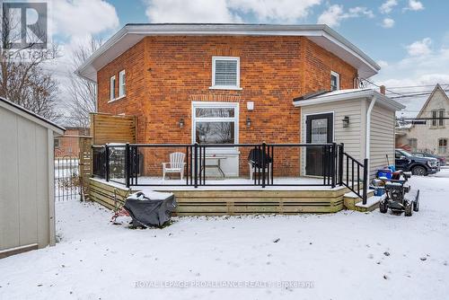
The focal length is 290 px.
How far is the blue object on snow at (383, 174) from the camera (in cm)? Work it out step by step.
Endpoints: (376, 173), (392, 174)
Real size ≈ 36.5 cm
Apparent size = √((392 - 376)² + (174 - 173)²) = 16 px
Distance from the camera = focal length · real size / apparent size = 290 · 36.5 / 16 = 661.6 cm
